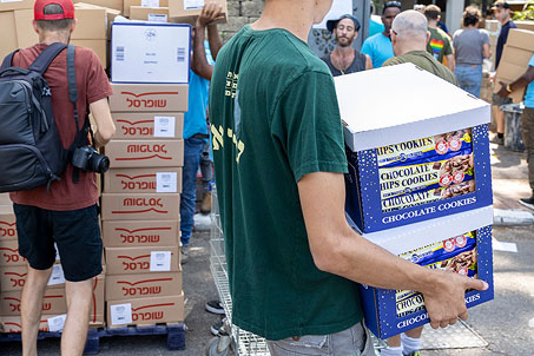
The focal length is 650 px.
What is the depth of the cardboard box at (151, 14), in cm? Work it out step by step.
Opposite edges: (129, 13), (168, 14)
Real size ≈ 30.2 cm
Apparent size = √((168 - 129)² + (14 - 13)²) = 39 px
Depth = focal length · real size / apparent size = 650 · 30.2 / 39 = 503.3 cm
